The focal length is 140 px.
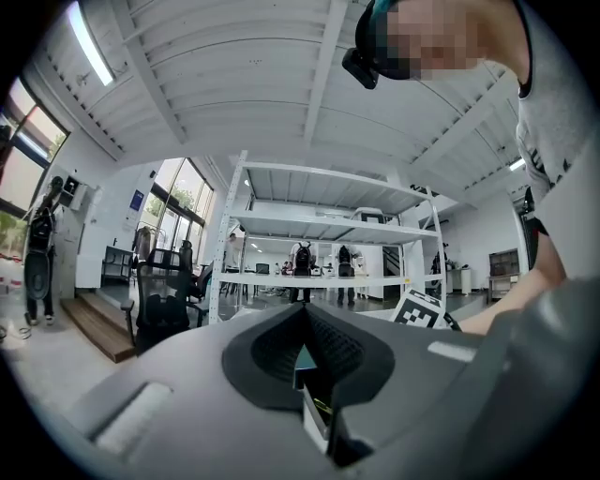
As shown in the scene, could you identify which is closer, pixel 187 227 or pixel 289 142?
pixel 289 142

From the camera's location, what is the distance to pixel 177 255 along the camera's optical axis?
3.571 feet

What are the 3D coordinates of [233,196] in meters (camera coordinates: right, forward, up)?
(-0.464, 0.892, 0.281)

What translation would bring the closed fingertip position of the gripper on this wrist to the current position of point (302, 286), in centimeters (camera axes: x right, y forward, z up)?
(-0.4, 72.1, -24.6)

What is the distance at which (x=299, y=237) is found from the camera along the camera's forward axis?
57.70 inches

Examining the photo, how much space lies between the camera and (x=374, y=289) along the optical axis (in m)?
3.65

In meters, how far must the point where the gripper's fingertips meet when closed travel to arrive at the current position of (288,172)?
1.14

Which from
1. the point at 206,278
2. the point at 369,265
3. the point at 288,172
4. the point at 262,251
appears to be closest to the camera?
the point at 288,172

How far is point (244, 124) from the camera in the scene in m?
1.48

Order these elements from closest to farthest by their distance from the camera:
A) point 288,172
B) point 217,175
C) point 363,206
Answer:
point 288,172 → point 363,206 → point 217,175

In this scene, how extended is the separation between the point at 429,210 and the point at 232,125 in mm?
5364

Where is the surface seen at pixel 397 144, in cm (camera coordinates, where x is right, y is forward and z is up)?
(142.7, 163.2, 137.7)

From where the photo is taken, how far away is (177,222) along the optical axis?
381.4 centimetres

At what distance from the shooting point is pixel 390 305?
2816mm

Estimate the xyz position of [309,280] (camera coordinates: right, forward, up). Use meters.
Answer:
(0.050, 0.843, -0.267)

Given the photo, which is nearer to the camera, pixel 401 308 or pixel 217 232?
pixel 401 308

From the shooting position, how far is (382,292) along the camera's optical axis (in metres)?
3.35

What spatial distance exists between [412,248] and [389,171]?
124.6 cm

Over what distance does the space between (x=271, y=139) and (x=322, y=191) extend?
3.712ft

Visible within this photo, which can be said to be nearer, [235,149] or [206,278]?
[235,149]

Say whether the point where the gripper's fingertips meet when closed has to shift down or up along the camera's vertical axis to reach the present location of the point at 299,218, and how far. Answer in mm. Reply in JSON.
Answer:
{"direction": "up", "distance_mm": 175}

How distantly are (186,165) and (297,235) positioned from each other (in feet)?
17.10

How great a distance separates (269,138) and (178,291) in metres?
2.09

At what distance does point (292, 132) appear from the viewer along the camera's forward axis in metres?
1.64

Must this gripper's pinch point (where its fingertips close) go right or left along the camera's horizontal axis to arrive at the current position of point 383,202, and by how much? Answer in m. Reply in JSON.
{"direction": "right", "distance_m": 0.918}

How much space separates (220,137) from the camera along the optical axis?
158.4cm

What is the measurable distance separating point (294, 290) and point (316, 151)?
2395 millimetres
